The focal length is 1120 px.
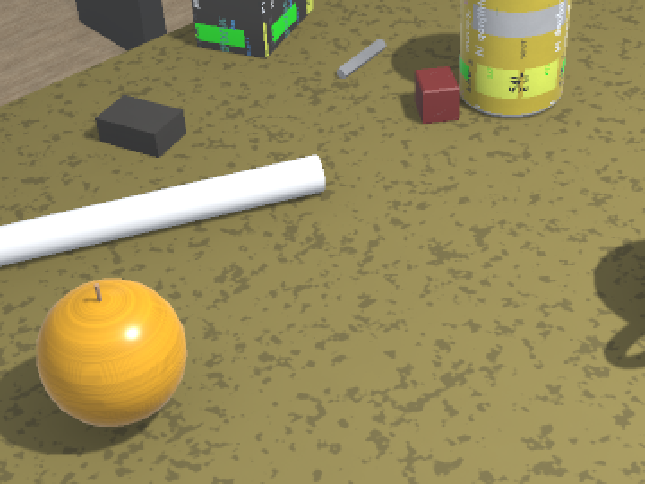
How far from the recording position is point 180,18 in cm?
285.8

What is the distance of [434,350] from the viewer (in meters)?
0.630

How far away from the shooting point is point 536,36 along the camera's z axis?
2.530 ft

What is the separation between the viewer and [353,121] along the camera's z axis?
82.3 centimetres

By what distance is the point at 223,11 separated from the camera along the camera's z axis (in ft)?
2.928

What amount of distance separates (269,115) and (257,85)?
0.155 ft

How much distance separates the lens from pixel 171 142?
0.807 m

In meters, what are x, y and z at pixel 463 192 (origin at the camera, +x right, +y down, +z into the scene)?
(0.092, -0.032, 0.746)

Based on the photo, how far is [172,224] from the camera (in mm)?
725

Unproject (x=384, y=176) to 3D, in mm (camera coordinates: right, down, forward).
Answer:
(41, -44, 765)

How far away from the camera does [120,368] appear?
1.805 feet

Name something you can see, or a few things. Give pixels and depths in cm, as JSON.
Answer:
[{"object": "block", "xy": [140, 126], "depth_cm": 79.5}]
